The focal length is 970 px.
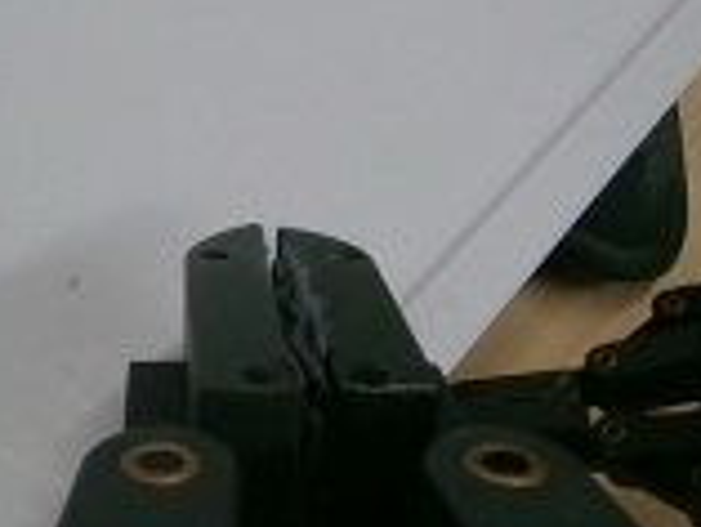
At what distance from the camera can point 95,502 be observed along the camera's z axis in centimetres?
6.4

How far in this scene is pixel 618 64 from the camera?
0.540ft

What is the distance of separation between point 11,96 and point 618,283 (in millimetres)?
309

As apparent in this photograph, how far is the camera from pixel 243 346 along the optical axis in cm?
8.3

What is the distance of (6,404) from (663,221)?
0.325 m

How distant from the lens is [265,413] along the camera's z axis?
77 mm

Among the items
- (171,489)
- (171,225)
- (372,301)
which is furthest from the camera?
(171,225)

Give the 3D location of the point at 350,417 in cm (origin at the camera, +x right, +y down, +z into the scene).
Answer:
(0.0, 1.2, 7.9)

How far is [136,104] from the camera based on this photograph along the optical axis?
0.124 m

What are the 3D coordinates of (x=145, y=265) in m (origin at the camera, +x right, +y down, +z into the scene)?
(-0.025, 0.000, 0.113)

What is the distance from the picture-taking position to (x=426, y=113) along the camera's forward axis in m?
0.143

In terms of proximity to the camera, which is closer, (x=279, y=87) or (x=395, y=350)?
(x=395, y=350)

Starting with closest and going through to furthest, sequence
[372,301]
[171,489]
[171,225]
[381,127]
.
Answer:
[171,489] → [372,301] → [171,225] → [381,127]

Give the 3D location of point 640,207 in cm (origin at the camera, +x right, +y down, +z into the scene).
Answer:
(10.5, -2.0, 38.6)

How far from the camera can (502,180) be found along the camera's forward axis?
143mm

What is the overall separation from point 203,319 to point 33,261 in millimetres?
32

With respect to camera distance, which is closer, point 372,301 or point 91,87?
point 372,301

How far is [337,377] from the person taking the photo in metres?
0.080

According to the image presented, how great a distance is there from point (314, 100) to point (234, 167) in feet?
0.058

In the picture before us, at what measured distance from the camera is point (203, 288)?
0.091 m

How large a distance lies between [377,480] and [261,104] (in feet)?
0.217

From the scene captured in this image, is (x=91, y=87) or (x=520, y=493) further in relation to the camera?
(x=91, y=87)

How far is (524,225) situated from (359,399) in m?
0.066
